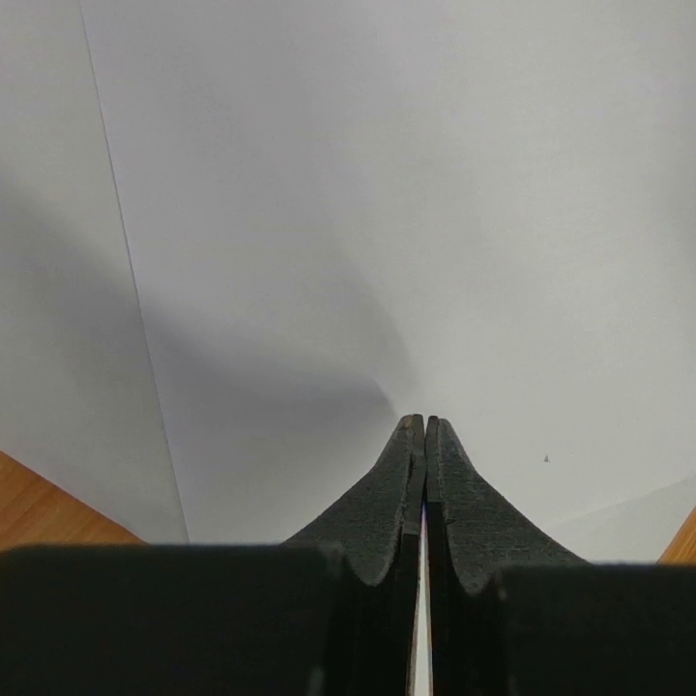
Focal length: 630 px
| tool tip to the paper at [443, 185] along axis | 5 cm |
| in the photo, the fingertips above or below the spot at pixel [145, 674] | above |
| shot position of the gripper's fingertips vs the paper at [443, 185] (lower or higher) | lower |
